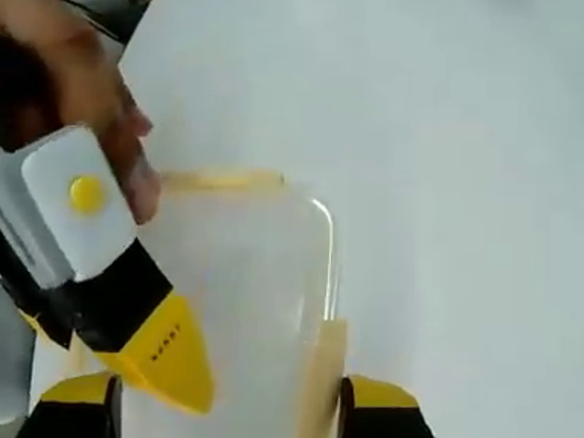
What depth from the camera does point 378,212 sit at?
0.210 metres

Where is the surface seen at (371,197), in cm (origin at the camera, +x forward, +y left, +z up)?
(21.4, -5.4, 1.4)

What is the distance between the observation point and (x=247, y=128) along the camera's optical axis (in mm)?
247

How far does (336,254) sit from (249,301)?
0.062 metres

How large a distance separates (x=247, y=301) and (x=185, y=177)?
108 millimetres

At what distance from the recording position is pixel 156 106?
273mm

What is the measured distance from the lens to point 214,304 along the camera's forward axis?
7.72 inches

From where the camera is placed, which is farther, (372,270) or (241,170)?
(241,170)

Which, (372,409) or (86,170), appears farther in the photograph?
(372,409)

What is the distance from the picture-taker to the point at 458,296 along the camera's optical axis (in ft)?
0.600

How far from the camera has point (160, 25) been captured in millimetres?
337

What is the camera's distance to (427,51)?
266 millimetres

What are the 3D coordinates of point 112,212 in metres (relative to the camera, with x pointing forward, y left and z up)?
(0.062, 0.039, 0.001)

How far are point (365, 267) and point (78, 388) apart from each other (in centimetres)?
16.7

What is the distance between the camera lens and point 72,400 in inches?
2.73

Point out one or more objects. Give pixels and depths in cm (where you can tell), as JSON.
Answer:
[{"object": "side latch", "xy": [319, 374]}, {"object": "container", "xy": [246, 290], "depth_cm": 19.8}]

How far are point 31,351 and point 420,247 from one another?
0.330 metres

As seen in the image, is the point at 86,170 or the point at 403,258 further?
the point at 403,258
